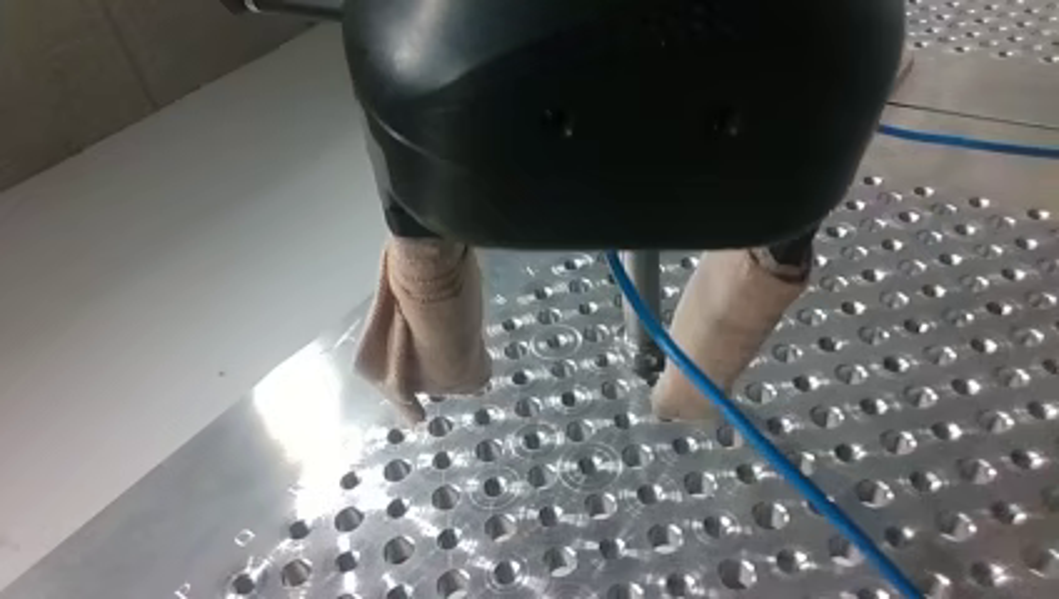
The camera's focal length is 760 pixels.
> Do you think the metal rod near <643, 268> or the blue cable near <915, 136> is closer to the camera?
the metal rod
